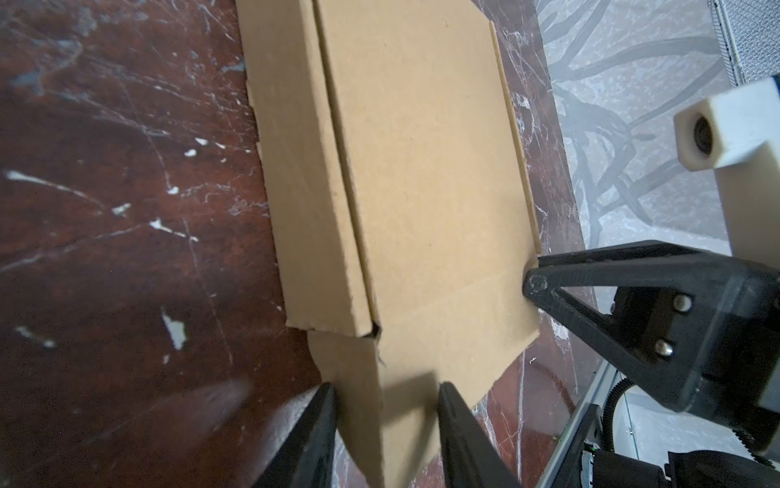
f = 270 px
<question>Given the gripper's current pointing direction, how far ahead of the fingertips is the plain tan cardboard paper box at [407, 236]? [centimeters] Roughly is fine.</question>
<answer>2</answer>
